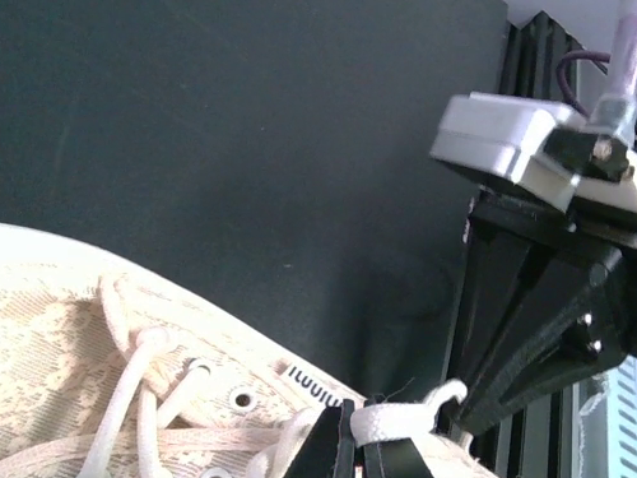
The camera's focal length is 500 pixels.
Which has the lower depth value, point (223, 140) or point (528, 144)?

point (528, 144)

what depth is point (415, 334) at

around 26.7 cm

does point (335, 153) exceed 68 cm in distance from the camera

no

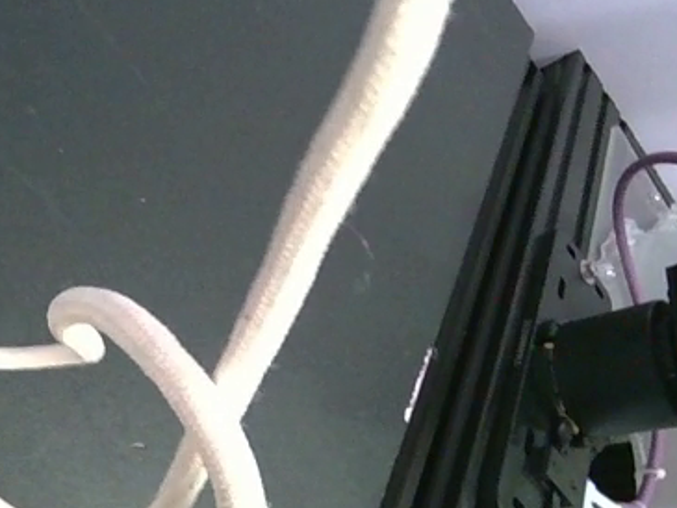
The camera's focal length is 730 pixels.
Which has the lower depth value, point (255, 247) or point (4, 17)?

point (4, 17)

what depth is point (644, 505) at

around 43.2 cm

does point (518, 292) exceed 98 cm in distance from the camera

no

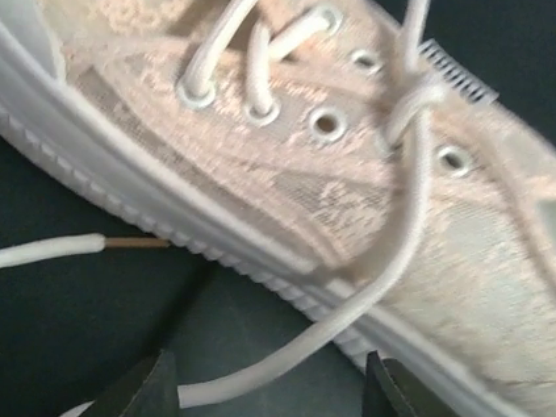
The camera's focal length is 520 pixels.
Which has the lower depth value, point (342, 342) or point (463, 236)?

point (463, 236)

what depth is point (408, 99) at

around 11.6 cm

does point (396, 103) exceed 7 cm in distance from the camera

yes

